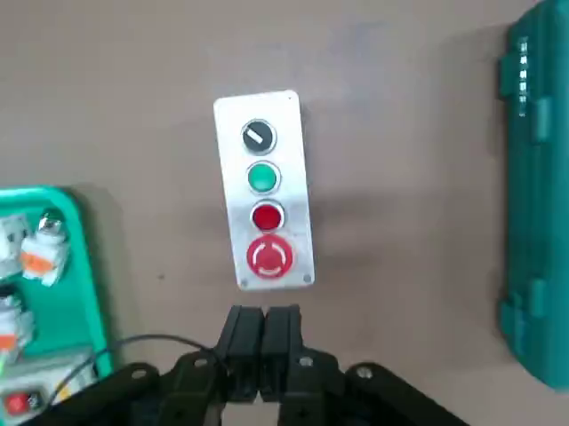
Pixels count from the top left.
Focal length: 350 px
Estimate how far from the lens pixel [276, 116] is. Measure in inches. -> 11.1 inches
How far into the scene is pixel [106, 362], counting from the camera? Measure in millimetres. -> 392 millimetres
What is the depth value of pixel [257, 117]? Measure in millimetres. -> 281 millimetres
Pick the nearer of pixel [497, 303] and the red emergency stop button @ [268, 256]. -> The red emergency stop button @ [268, 256]
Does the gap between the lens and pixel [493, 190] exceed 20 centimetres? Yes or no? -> Yes
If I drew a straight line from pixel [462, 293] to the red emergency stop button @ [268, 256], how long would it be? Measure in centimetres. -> 22.9 centimetres
